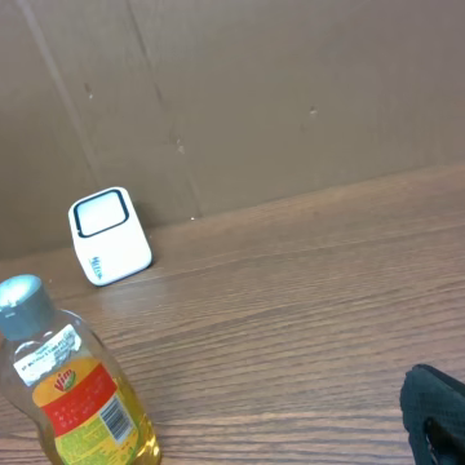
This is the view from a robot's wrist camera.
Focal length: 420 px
Input: What is the depth value of the bottle? In cm, please. Leave out the unit.
Output: 23
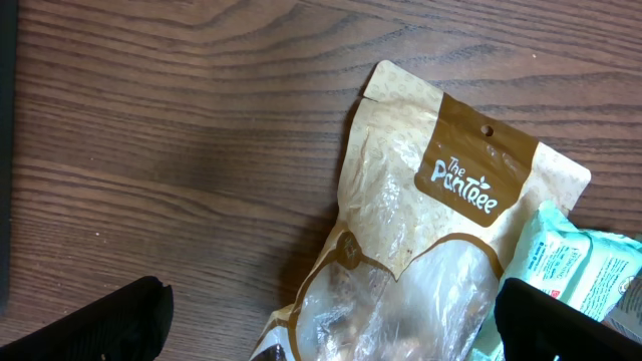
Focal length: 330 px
Input: What is the depth value of the tan Pantree snack bag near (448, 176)? In cm, please. Leave out the unit.
Output: 18
